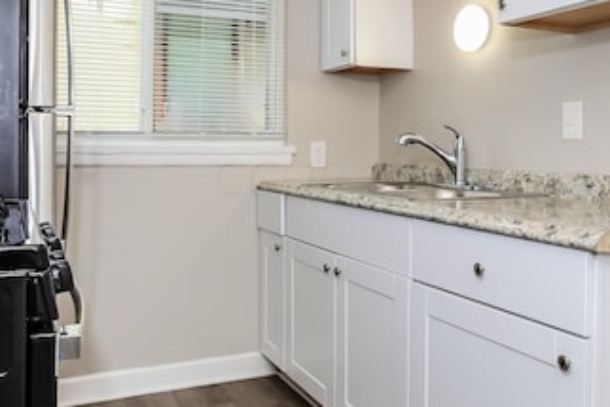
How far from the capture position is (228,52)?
9.50ft

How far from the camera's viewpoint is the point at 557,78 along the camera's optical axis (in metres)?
2.07

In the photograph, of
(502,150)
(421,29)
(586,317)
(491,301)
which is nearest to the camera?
(586,317)

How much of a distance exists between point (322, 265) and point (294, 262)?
0.91 feet

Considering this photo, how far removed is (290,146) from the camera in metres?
2.99

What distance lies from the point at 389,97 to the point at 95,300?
1571mm

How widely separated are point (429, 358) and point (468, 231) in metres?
0.38

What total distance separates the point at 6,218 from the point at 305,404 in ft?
5.32

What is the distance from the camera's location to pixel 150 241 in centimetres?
279

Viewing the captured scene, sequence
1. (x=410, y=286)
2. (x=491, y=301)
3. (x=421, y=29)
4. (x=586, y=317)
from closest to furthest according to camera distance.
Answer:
(x=586, y=317), (x=491, y=301), (x=410, y=286), (x=421, y=29)

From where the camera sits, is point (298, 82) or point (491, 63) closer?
point (491, 63)

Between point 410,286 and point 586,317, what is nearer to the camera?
point 586,317

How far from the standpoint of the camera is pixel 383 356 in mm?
1925

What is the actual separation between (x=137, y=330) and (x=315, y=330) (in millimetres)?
838

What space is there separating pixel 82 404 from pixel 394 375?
1445 millimetres

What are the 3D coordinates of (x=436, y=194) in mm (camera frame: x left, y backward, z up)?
(-477, -2344, 36)

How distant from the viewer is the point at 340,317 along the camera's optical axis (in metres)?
2.19

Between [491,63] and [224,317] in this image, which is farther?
[224,317]

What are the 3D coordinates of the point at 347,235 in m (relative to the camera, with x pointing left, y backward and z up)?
(-0.14, -2.12, -0.10)

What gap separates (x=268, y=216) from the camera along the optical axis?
2.81 metres

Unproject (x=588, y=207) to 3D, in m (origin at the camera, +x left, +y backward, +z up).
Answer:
(-0.76, -1.73, -0.01)

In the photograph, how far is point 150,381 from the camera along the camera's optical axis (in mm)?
2803

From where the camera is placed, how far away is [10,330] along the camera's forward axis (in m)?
0.96
